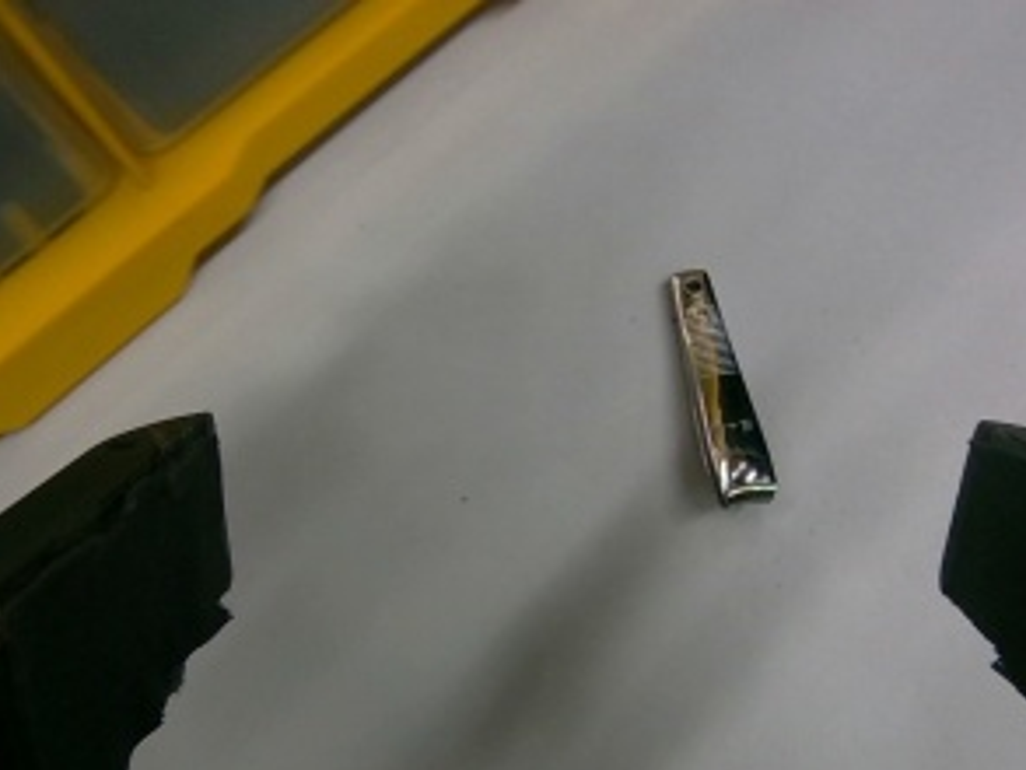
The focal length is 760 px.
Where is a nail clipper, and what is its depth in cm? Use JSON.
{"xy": [719, 390], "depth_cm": 16.5}
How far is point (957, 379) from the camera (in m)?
0.17
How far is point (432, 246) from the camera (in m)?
0.19
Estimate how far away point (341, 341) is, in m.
0.18
